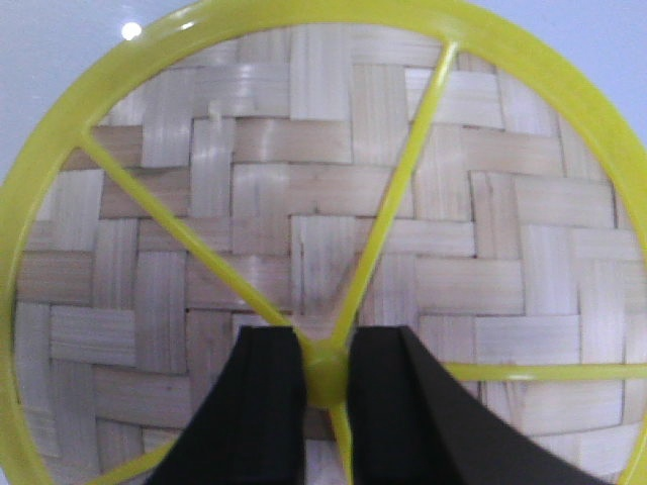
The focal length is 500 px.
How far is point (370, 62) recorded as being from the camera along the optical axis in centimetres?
15.3

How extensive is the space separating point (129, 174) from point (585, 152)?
0.460ft

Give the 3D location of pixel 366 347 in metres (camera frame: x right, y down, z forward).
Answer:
(0.010, 0.025, 0.108)

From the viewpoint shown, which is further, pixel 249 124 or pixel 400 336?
pixel 249 124

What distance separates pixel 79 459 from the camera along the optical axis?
13.7 cm

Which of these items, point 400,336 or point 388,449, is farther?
point 400,336

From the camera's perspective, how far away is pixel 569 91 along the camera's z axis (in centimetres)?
16.0

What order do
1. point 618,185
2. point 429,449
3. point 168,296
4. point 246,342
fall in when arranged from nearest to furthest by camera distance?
point 429,449 → point 246,342 → point 168,296 → point 618,185

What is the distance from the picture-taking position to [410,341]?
0.104 metres

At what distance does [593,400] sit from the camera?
0.480ft

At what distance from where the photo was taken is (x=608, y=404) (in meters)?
0.147

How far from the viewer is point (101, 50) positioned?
232mm

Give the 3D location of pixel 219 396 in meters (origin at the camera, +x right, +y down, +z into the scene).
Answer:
(-0.018, 0.030, 0.089)

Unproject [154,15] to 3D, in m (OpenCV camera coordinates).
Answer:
(-0.078, -0.101, 0.235)

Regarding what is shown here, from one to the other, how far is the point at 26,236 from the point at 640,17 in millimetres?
287

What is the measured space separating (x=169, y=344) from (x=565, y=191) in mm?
125

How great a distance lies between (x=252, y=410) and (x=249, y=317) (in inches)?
1.94

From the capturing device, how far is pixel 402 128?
148mm

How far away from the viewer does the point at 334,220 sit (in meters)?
0.140

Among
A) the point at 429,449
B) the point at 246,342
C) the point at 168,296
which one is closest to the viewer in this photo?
the point at 429,449

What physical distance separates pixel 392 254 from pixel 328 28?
0.072 meters

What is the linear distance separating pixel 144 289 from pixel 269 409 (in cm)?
6.4

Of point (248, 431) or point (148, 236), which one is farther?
point (148, 236)
